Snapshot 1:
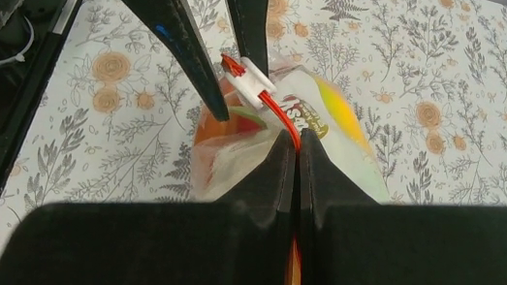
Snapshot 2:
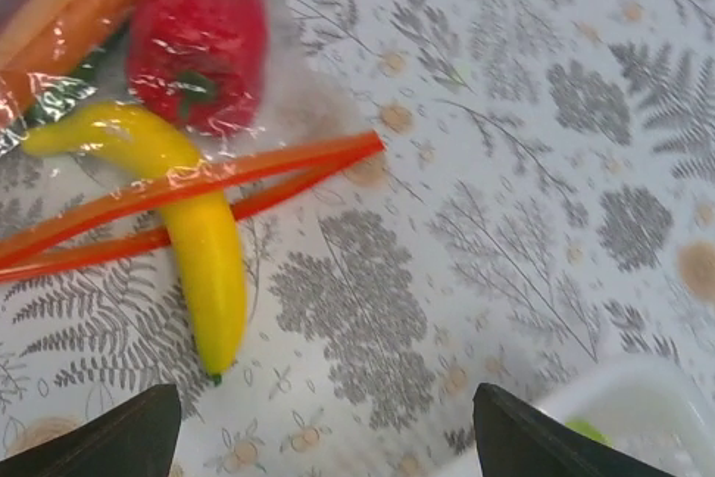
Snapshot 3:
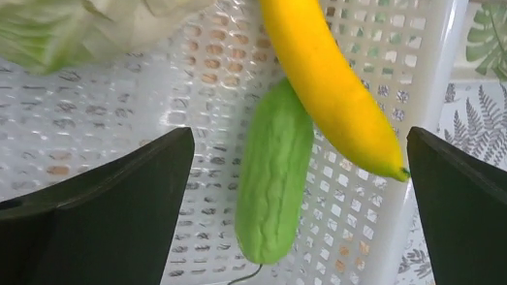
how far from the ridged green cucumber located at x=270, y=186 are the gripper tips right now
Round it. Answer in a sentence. The Euclidean distance from the gripper fingertips to the ridged green cucumber located at x=270, y=186 is 4 inches.
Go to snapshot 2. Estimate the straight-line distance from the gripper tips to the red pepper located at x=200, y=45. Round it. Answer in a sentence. The Euclidean distance from the gripper fingertips to the red pepper located at x=200, y=45 is 8 inches.
